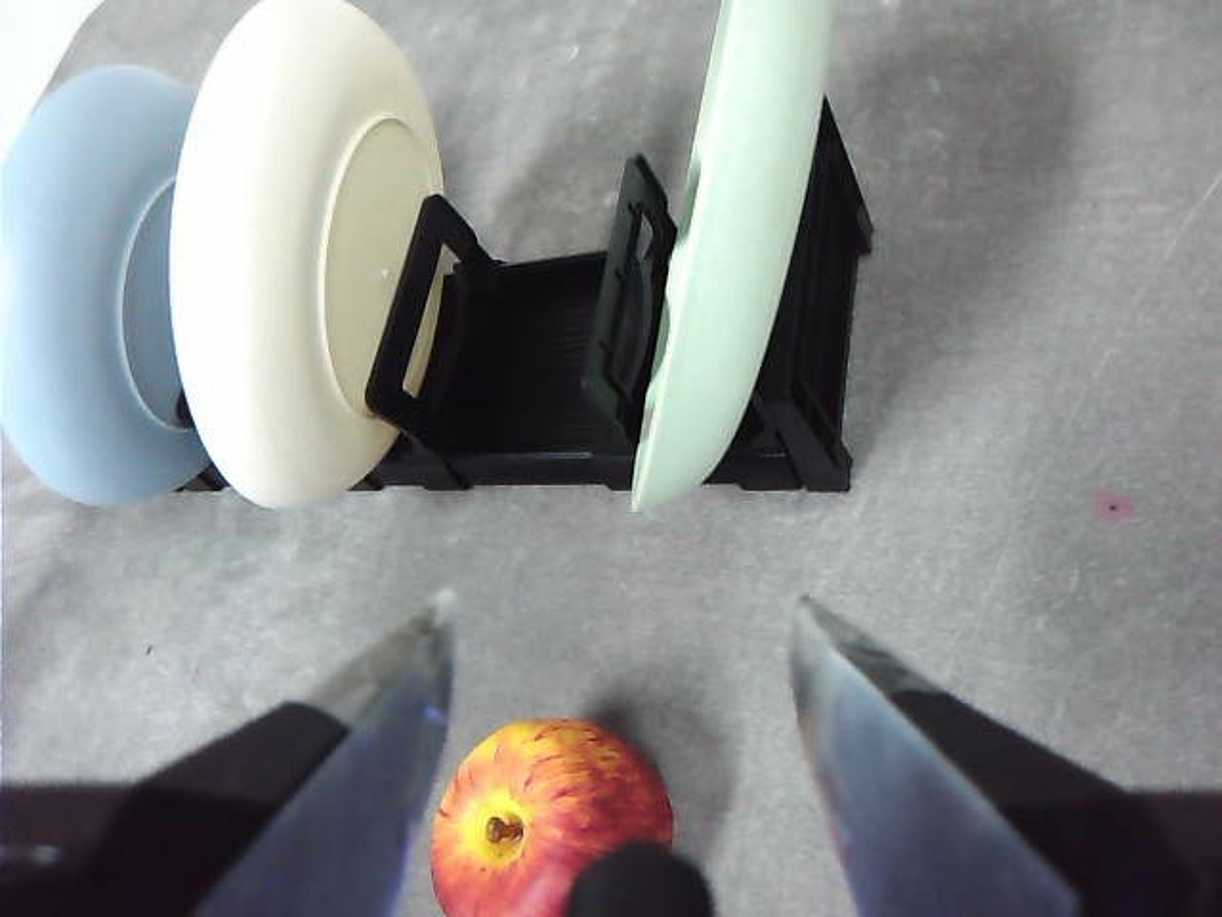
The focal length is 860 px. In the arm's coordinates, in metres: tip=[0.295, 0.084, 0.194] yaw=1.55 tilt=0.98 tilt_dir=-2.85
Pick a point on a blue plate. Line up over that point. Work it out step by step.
Blue plate: pixel (96, 428)
Spot straight below the gripper: (851, 804)
Gap right in the image ≈ -0.236 m
Gap up in the image ≈ 0.124 m
Image right, in the arm's axes = (cos(yaw), sin(yaw)) = (cos(1.55), sin(1.55)) = (0.021, 1.000)
Image up, in the arm's axes = (-sin(yaw), cos(yaw)) = (-1.000, 0.021)
Move = gap right * image right + gap up * image up = -0.236 * (0.021, 1.000) + 0.124 * (-1.000, 0.021) = (-0.129, -0.233) m
New position = tip + move = (0.295, 0.084) + (-0.129, -0.233) = (0.166, -0.149) m
Distance to move = sqrt((-0.129)^2 + (-0.233)^2) = 0.266 m
Lined up to begin with (within 0.02 m)? 0.266 >= 0.02, so no
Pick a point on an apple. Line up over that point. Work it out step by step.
Apple: pixel (548, 793)
Spot straight below the gripper: (851, 804)
Gap right in the image ≈ -0.076 m
Gap up in the image ≈ -0.003 m
Image right, in the arm's axes = (cos(yaw), sin(yaw)) = (cos(1.55), sin(1.55)) = (0.021, 1.000)
Image up, in the arm's axes = (-sin(yaw), cos(yaw)) = (-1.000, 0.021)
Move = gap right * image right + gap up * image up = -0.076 * (0.021, 1.000) + (-0.003) * (-1.000, 0.021) = (0.001, -0.076) m
New position = tip + move = (0.295, 0.084) + (0.001, -0.076) = (0.296, 0.008) m
Distance to move = sqrt(0.001^2 + (-0.076)^2) = 0.076 m
Lined up to begin with (within 0.02 m)? 0.076 >= 0.02, so no
